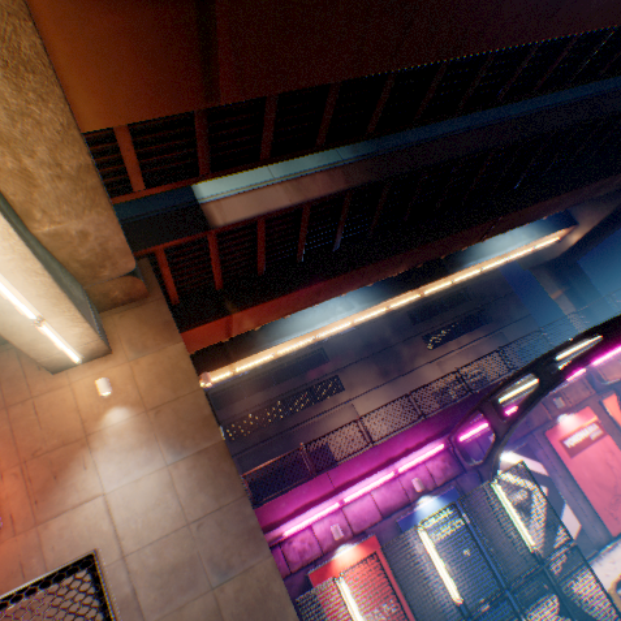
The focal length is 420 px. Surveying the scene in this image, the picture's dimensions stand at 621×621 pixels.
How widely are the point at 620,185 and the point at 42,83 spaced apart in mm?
30266

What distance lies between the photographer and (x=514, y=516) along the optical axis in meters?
11.0

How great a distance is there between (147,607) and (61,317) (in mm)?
6634

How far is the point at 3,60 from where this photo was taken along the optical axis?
526 centimetres

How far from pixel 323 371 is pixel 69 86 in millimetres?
33366

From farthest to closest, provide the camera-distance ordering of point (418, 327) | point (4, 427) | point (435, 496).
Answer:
point (418, 327) > point (435, 496) > point (4, 427)

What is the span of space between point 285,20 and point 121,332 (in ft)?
27.9

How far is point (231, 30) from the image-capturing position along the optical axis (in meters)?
7.10

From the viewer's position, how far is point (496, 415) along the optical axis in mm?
12190

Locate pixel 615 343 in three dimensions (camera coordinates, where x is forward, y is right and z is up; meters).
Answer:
(8.16, 6.04, -0.67)

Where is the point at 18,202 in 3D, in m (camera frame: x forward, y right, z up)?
(6.95, -4.74, 1.73)

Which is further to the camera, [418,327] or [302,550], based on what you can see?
[418,327]

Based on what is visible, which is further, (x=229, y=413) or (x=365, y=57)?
(x=229, y=413)

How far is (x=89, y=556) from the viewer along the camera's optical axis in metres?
2.16

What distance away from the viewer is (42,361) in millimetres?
10048

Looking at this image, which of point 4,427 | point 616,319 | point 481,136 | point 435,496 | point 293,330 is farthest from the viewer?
point 293,330

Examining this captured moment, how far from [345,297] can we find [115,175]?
49.0 feet

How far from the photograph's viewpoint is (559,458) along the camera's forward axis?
52.9 feet

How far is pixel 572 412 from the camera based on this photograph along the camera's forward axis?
17.2 m

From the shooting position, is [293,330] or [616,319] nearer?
[616,319]

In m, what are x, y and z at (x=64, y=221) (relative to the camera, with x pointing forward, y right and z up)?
(7.69, -4.44, 1.57)

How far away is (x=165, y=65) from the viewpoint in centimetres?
709

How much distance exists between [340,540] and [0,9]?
49.1ft
